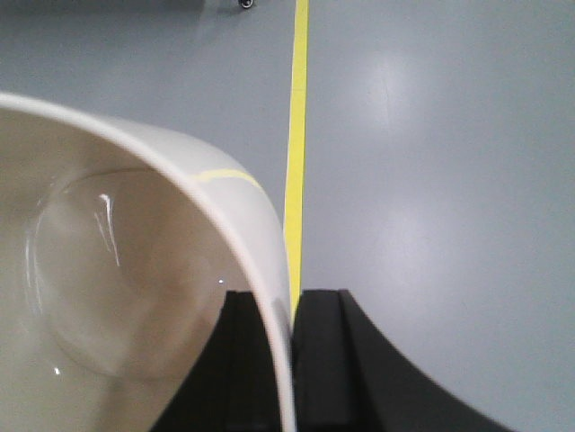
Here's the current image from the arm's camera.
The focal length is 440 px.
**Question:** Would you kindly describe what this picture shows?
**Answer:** A large, pale, rounded hollow object fills the left side, with dark gripper parts at the bottom and a grey floor with a yellow line behind.

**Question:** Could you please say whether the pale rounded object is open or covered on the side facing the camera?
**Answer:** Open

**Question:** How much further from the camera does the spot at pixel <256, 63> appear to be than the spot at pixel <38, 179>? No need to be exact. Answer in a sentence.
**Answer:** Behind the spot at pixel <38, 179>, at a greater camera distance, sits the spot at pixel <256, 63>, by 1.6 metres.

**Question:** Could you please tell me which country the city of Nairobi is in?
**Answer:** Nairobi is in Kenya.

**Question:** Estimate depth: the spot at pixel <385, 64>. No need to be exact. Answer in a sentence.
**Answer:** Along the camera's viewing axis, the spot at pixel <385, 64> is 1.8 metres out.

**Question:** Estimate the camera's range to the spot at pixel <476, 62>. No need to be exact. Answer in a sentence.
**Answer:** In camera coordinates, the spot at pixel <476, 62> has a depth of 1.7 metres.

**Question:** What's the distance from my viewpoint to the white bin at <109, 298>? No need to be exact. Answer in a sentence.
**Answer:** In camera coordinates, the white bin at <109, 298> has a depth of 0.2 metres.

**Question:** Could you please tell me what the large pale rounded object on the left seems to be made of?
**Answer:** Smooth plastic, it seems

